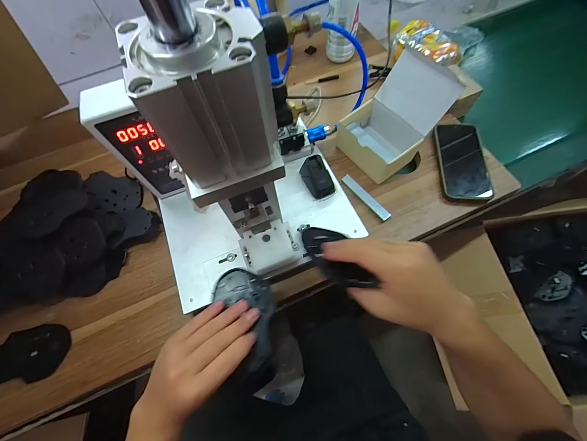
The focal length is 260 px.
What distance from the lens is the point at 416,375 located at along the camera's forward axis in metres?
0.80

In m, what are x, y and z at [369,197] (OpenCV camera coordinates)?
(0.133, -0.040, 0.455)

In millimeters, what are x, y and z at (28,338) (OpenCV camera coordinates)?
(-399, 177, 393)

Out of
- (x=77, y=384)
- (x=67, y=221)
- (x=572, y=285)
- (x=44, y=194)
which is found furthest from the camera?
(x=572, y=285)

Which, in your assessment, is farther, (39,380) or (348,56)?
(348,56)

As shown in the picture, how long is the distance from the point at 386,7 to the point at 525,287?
796 mm

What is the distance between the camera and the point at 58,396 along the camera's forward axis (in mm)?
365

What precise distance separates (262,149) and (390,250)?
158 millimetres

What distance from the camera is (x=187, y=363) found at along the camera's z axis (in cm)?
26.0

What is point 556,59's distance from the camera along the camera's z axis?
69.2 cm

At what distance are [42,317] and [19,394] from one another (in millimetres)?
101

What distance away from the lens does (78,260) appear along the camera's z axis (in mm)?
412

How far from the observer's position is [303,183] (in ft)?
1.50

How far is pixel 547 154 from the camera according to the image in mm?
500

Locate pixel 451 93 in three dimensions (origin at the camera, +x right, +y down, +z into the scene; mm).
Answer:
(235, -189, 387)

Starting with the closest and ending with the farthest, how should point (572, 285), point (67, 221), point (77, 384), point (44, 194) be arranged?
point (77, 384), point (67, 221), point (44, 194), point (572, 285)

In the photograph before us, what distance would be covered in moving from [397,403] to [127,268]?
57.5 centimetres

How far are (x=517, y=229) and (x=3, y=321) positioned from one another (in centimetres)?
98.9

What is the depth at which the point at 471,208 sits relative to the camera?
44.4 centimetres

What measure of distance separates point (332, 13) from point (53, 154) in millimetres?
649

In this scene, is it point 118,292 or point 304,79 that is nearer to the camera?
point 118,292

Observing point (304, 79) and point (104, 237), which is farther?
point (304, 79)

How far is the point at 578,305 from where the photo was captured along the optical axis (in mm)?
516
